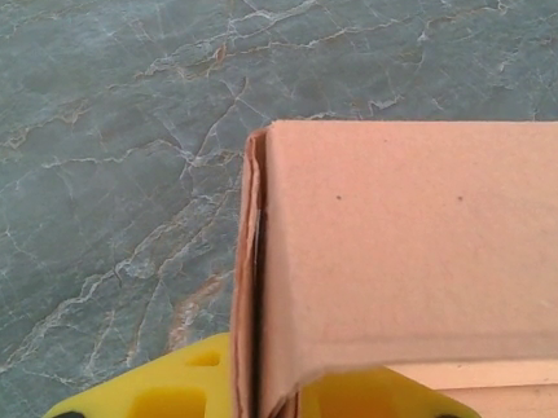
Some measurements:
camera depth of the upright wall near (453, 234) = 0.06 m
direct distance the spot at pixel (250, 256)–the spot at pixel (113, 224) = 0.14 m
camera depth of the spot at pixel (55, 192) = 0.19 m
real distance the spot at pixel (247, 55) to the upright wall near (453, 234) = 0.18 m
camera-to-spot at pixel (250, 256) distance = 0.07 m
